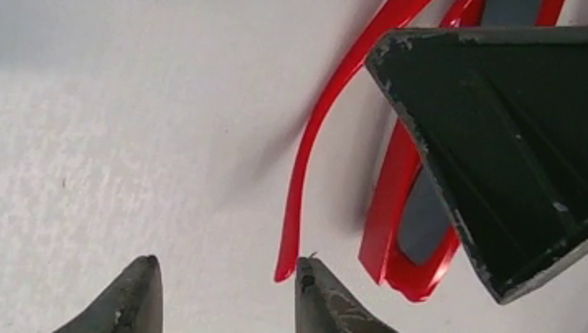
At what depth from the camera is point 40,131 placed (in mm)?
175

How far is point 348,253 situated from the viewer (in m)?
0.291

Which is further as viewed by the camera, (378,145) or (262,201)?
(378,145)

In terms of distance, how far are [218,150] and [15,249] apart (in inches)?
2.62

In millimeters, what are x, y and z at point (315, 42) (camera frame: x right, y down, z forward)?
(6, -38, 222)

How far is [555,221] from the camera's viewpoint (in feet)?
0.525

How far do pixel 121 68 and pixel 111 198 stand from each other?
0.040 m

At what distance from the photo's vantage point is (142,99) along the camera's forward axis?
0.624 feet

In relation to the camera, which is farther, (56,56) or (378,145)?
(378,145)

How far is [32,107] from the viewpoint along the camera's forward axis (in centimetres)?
17.0

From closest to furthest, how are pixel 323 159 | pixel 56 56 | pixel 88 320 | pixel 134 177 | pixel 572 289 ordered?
pixel 88 320
pixel 56 56
pixel 134 177
pixel 323 159
pixel 572 289

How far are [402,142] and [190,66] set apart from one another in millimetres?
91

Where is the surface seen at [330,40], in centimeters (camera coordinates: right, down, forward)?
(1.1, -4.0, 22.6)

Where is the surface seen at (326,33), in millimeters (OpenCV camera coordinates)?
(10, -41, 223)

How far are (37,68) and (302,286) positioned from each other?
0.285ft

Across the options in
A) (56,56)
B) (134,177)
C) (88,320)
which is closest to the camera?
(88,320)

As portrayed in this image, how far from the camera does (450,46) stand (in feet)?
0.592

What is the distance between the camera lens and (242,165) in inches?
8.95

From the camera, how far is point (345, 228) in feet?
0.919

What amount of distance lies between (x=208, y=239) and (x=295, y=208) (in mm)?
34

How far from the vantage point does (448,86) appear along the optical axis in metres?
0.181

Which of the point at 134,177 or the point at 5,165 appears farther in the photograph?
the point at 134,177

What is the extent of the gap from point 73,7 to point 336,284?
0.093 metres
